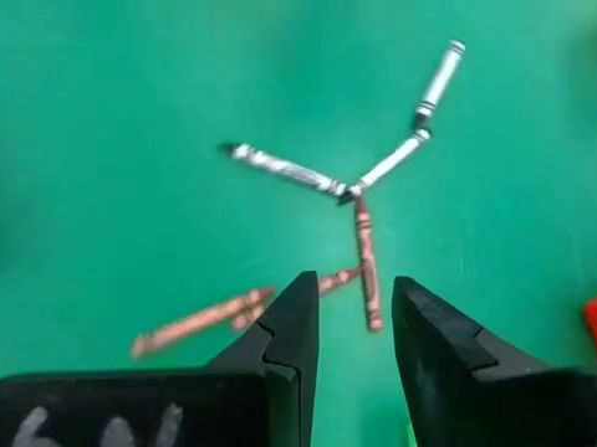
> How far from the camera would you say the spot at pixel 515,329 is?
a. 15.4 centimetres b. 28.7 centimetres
b
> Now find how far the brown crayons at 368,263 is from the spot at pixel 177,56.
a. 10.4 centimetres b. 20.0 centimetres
b
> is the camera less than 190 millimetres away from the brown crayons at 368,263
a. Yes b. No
b
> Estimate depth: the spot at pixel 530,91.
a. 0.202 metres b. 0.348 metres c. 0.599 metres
b
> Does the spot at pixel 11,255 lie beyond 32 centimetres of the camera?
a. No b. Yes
a
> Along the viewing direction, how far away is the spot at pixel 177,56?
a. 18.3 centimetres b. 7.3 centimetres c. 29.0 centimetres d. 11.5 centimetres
c
